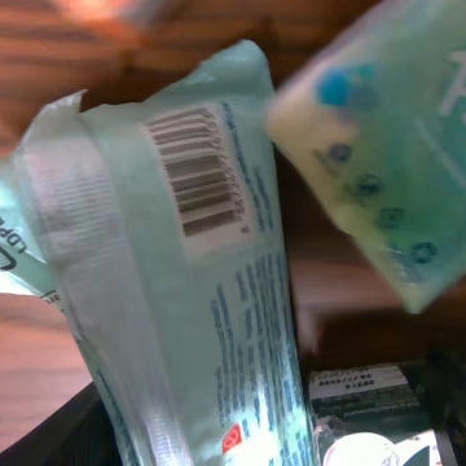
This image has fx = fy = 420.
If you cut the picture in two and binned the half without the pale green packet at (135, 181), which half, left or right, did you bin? right
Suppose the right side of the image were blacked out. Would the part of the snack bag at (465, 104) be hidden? yes
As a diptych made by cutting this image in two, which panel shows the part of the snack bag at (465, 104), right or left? right
